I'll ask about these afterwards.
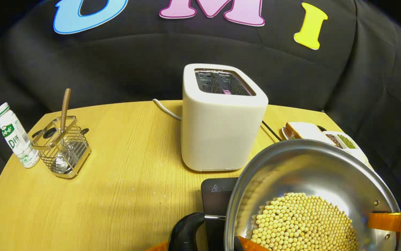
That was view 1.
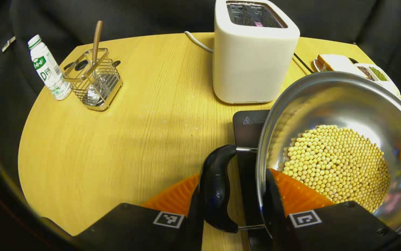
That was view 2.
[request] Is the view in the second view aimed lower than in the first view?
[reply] yes
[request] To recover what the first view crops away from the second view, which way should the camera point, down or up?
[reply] down
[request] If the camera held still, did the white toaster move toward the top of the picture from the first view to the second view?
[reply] yes
